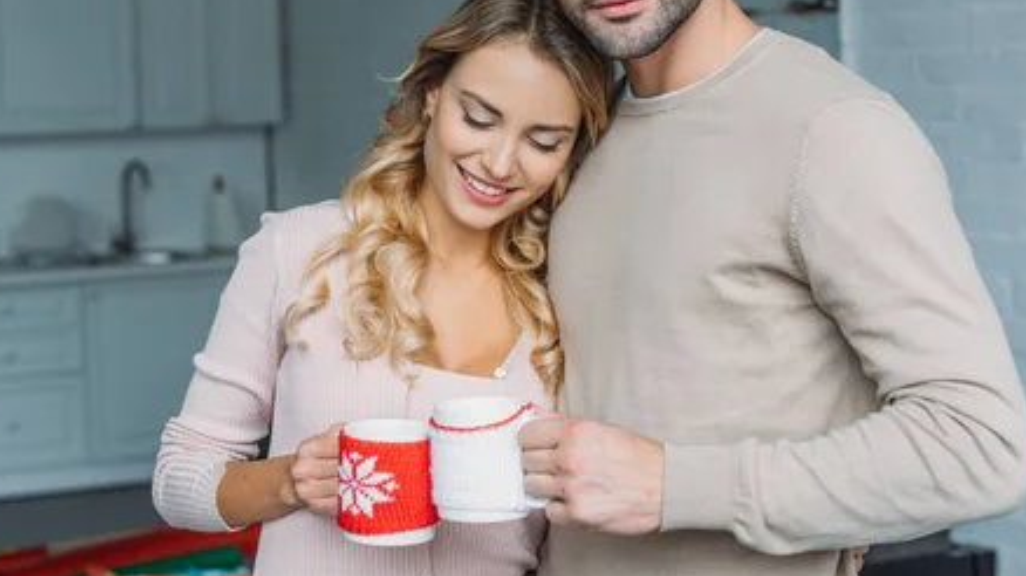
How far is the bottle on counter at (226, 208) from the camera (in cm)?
716.8
